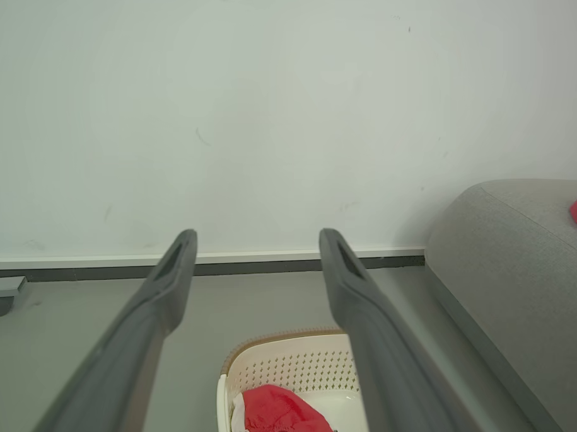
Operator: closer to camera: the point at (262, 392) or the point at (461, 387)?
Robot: point at (262, 392)
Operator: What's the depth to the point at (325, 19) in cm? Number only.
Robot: 55.6
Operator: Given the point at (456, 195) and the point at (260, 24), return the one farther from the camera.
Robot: point at (456, 195)
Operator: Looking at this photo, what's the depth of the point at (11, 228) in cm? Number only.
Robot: 57.6
